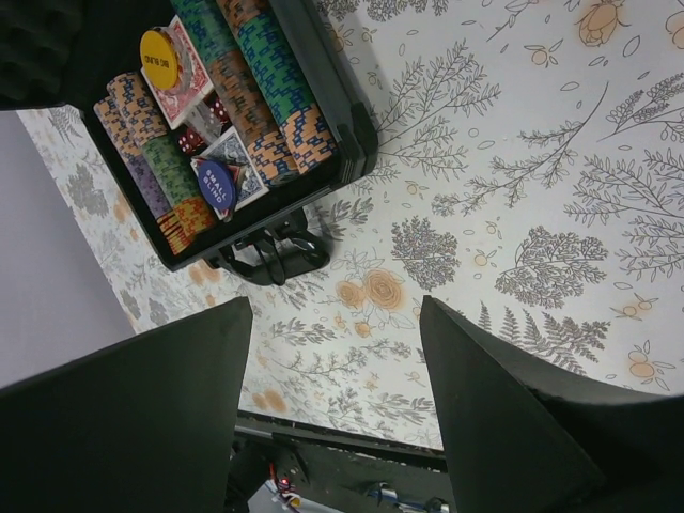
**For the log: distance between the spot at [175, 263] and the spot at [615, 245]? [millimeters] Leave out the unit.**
421

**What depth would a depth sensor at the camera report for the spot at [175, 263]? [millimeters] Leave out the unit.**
478

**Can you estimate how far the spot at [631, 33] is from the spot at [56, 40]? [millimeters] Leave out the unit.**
443

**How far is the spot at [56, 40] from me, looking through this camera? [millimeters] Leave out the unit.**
374

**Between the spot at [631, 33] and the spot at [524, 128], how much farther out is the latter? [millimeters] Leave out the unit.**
46

